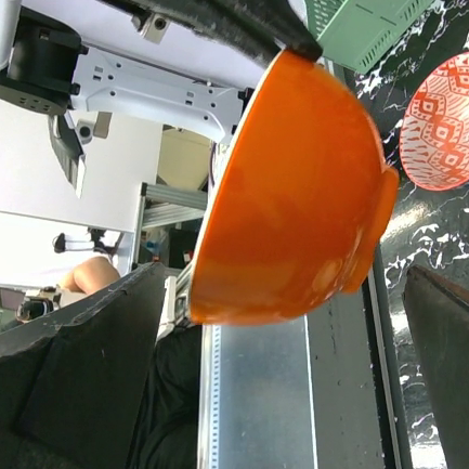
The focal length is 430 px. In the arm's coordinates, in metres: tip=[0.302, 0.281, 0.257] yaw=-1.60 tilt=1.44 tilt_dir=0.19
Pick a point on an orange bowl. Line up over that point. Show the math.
Orange bowl: pixel (297, 217)
Spot straight below the gripper: (338, 282)
Offset right in the image ≈ 0.025 m (measured parallel to the ground, though from here the point appears left of the landing spot)
Offset up in the image ≈ 0.009 m
Image right, in the arm's axes = (cos(yaw), sin(yaw)) = (cos(-1.60), sin(-1.60)) = (-0.029, -1.000)
Image up, in the arm's axes = (-sin(yaw), cos(yaw)) = (1.000, -0.029)
Move = offset right × image right + offset up × image up = 0.025 × (-0.029, -1.000) + 0.009 × (1.000, -0.029) = (0.008, -0.025) m
Goal = tip + move = (0.302, 0.281) + (0.008, -0.025) = (0.310, 0.256) m
Distance to move = √(0.008² + (-0.025)²) = 0.026 m
Lined up before moving (within 0.02 m)? 0.026 ≥ 0.02, so no
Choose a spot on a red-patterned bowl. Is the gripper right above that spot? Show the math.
Red-patterned bowl: pixel (466, 117)
Spot straight below the gripper: (338, 282)
Offset right in the image ≈ -0.059 m (measured parallel to the ground, though from here the point appears right of the landing spot)
Offset up in the image ≈ 0.202 m
Image right, in the arm's axes = (cos(yaw), sin(yaw)) = (cos(-1.60), sin(-1.60)) = (-0.029, -1.000)
Image up, in the arm's axes = (-sin(yaw), cos(yaw)) = (1.000, -0.029)
Move = offset right × image right + offset up × image up = -0.059 × (-0.029, -1.000) + 0.202 × (1.000, -0.029) = (0.204, 0.053) m
Goal = tip + move = (0.302, 0.281) + (0.204, 0.053) = (0.506, 0.334) m
Distance to move = √(0.204² + 0.053²) = 0.211 m
Lined up (within 0.02 m)? 0.211 ≥ 0.02, so no
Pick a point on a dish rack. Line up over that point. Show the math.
Dish rack: pixel (362, 0)
Spot straight below the gripper: (338, 282)
Offset right in the image ≈ -0.109 m (measured parallel to the ground, though from here the point appears right of the landing spot)
Offset up in the image ≈ 0.377 m
Image right, in the arm's axes = (cos(yaw), sin(yaw)) = (cos(-1.60), sin(-1.60)) = (-0.029, -1.000)
Image up, in the arm's axes = (-sin(yaw), cos(yaw)) = (1.000, -0.029)
Move = offset right × image right + offset up × image up = -0.109 × (-0.029, -1.000) + 0.377 × (1.000, -0.029) = (0.380, 0.098) m
Goal = tip + move = (0.302, 0.281) + (0.380, 0.098) = (0.682, 0.379) m
Distance to move = √(0.380² + 0.098²) = 0.392 m
Lined up before moving (within 0.02 m)? 0.392 ≥ 0.02, so no
